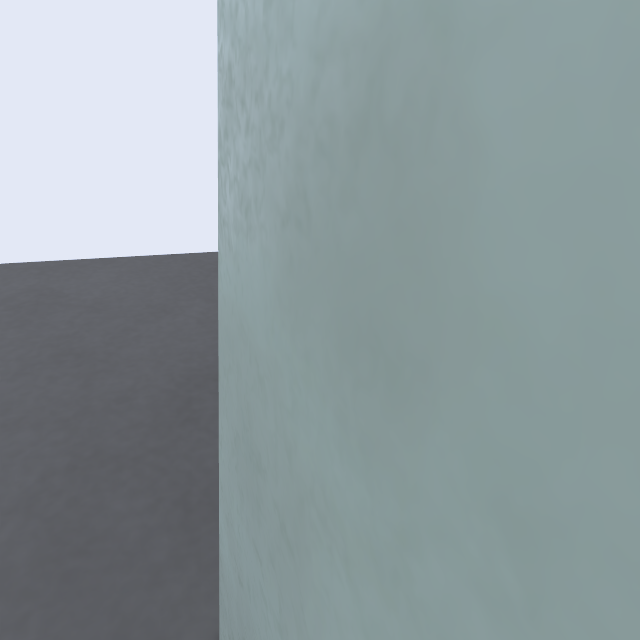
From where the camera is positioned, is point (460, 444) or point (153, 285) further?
point (153, 285)

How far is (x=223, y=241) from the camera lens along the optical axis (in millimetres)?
652

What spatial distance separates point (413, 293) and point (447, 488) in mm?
96

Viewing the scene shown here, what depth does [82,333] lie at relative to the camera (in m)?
2.442

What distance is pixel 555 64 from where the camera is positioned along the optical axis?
151 mm

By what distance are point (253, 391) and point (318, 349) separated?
241 mm

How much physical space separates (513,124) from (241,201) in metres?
0.406

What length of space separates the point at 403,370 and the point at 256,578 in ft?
1.912

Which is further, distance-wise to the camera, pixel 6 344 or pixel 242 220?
pixel 6 344

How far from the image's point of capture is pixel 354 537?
1.123 ft

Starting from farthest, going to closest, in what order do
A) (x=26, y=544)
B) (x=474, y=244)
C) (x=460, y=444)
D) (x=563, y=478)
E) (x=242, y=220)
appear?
(x=26, y=544) > (x=242, y=220) > (x=460, y=444) > (x=474, y=244) > (x=563, y=478)

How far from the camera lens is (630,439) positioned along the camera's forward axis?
14.1 centimetres

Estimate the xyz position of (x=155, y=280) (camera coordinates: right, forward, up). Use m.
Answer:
(-1.042, 3.013, 0.250)

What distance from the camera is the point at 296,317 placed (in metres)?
0.407

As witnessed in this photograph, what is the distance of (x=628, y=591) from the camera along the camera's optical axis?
14.7 cm

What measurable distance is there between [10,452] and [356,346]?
75.63 inches

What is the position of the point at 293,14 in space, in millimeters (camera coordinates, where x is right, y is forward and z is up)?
(-19, 341, 219)

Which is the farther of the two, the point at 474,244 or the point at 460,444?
the point at 460,444

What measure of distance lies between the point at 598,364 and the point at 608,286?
0.081 feet

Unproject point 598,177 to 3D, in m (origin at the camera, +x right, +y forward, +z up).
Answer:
(0.083, 0.141, 0.042)

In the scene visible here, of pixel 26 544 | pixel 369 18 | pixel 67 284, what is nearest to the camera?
pixel 369 18

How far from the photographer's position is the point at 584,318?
0.151 m

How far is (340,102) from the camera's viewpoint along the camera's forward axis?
28.9 centimetres
